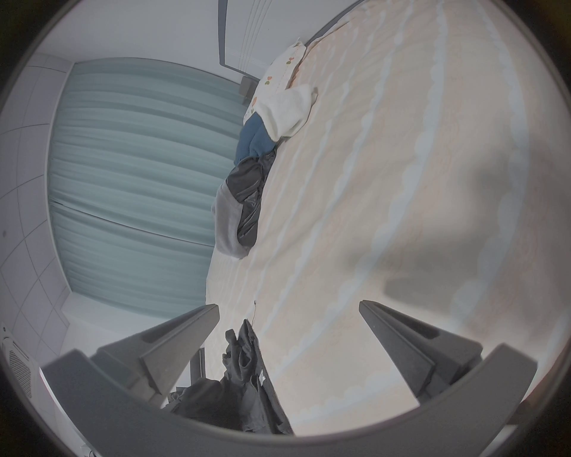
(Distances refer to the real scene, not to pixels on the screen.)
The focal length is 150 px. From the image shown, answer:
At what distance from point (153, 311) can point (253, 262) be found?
271.6cm

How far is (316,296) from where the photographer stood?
0.162 m

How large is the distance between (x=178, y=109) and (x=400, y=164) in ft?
5.592

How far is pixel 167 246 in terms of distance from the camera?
149.7 centimetres

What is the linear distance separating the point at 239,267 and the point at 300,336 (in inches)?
12.96

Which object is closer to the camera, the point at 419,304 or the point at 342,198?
the point at 419,304

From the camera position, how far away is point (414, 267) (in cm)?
8.5

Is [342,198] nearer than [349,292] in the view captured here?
No

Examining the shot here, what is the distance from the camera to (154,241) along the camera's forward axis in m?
1.418

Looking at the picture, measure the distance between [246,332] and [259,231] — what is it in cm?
23.1

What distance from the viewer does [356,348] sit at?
0.102 metres

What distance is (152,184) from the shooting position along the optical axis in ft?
3.878

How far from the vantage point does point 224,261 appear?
71.6cm

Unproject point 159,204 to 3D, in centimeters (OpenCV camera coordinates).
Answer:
(-127.8, -24.7, 129.3)

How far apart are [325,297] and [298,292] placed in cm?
4.9

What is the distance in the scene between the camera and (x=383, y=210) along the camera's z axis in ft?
0.384

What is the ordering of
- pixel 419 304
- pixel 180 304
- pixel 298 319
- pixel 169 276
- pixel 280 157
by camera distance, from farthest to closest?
pixel 180 304, pixel 169 276, pixel 280 157, pixel 298 319, pixel 419 304

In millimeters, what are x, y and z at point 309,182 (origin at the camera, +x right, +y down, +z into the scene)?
(37, -69, 225)

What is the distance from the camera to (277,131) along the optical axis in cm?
30.8

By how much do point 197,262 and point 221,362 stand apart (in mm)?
1516

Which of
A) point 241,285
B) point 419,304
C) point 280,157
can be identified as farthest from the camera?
point 241,285

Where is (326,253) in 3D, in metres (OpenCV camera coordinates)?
(0.046, 0.027, 0.164)
